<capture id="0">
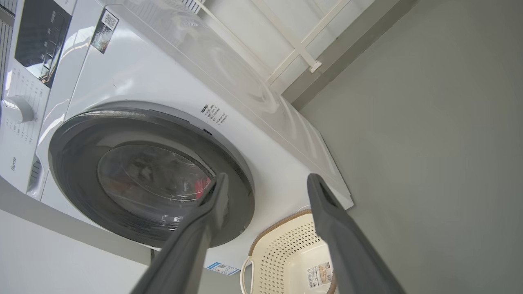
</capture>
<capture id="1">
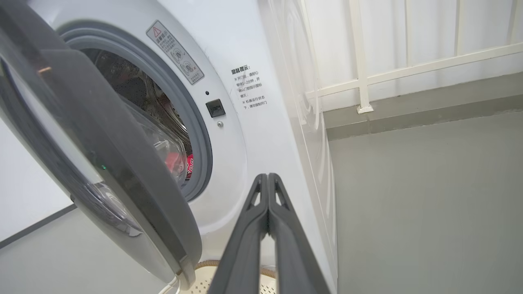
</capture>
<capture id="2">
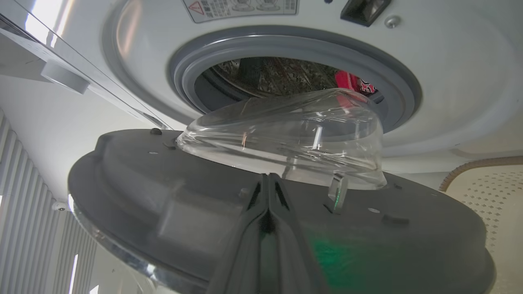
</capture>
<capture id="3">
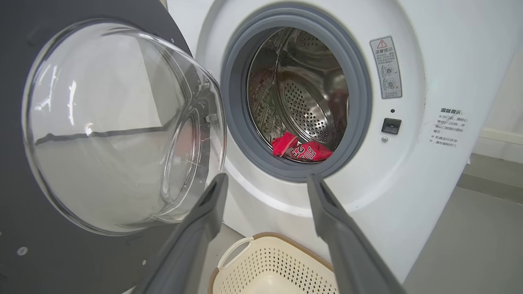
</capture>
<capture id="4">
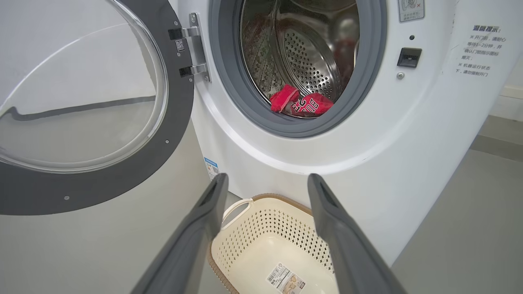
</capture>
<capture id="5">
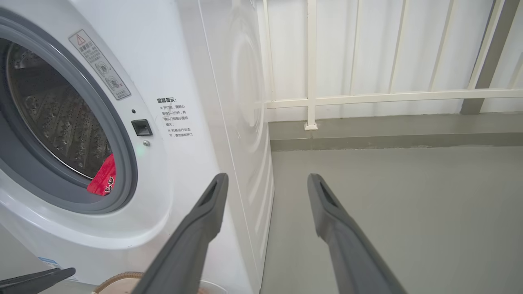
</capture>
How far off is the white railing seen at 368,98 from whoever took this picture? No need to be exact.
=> 43 inches
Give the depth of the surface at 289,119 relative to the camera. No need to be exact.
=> 51 inches
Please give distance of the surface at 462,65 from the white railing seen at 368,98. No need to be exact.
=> 20 inches
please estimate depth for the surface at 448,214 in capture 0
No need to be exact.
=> 16 inches
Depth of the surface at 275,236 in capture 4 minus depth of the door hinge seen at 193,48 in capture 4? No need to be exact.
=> 5 inches
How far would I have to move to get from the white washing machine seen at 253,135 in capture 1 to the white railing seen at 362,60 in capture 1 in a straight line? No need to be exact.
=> 40 inches
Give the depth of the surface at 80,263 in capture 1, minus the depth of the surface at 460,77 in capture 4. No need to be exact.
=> 27 inches
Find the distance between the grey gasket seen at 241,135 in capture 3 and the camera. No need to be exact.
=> 20 inches
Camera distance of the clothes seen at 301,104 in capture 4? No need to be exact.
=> 18 inches
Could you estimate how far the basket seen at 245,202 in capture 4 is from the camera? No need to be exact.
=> 20 inches
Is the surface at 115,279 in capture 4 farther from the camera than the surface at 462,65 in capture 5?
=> No
